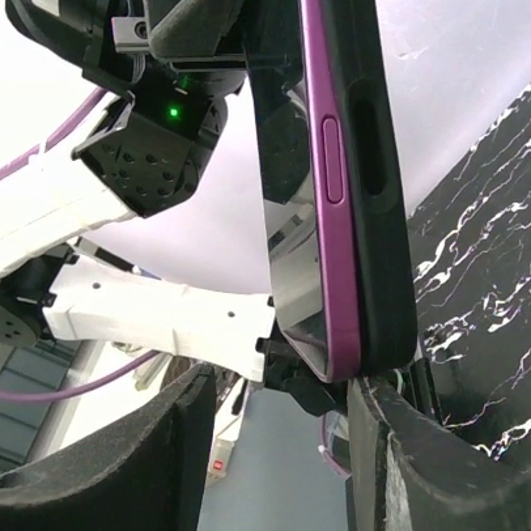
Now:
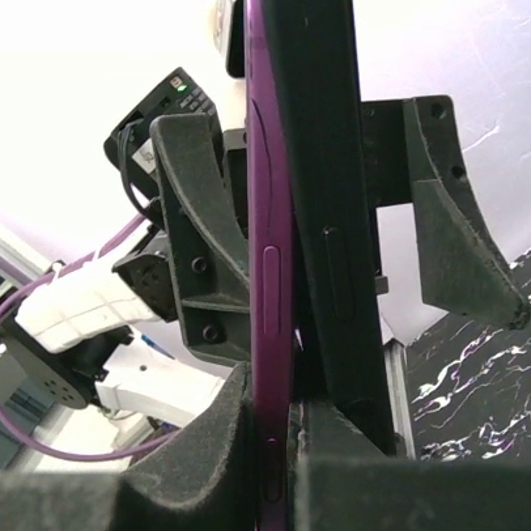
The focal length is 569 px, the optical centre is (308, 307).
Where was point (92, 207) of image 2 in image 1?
[30, 127]
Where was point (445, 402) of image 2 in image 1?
[444, 277]
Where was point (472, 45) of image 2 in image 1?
out of view
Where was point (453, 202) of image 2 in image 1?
moved
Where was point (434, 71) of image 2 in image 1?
out of view
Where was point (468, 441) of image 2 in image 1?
[472, 315]
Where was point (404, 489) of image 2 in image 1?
on the gripper
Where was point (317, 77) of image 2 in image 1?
moved
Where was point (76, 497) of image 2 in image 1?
on the gripper
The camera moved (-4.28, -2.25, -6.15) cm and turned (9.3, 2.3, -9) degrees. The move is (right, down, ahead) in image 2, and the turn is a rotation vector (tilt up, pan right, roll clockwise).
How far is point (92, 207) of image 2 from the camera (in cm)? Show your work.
Same point in image 1: (30, 127)
Lens distortion: small
Without the rotation = (30, 127) rotated by (-9.3, -2.3, 9) degrees = (38, 180)
Parallax in x = 38 - 92 = -54 px
Pixels from centre = 38 - 308 = -270 px
Depth = (focal length * move right - pixels from centre * move ahead) / parallax = (569 * (-4.28) - (-270) * (-6.15)) / (-54) = (-2435.32 - 1660.5) / (-54) = -4095.82 / (-54) = 75.8 cm
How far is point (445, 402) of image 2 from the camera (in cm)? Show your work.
Same point in image 1: (444, 277)
Lens distortion: small
Without the rotation = (444, 277) rotated by (-9.3, -2.3, 9) degrees = (417, 389)
Parallax in x = 417 - 445 = -28 px
Pixels from centre = 417 - 308 = 109 px
Depth = (focal length * move right - pixels from centre * move ahead) / parallax = (569 * (-4.28) - 109 * (-6.15)) / (-28) = (-2435.32 - (-670.35)) / (-28) = -1764.97 / (-28) = 63.0 cm
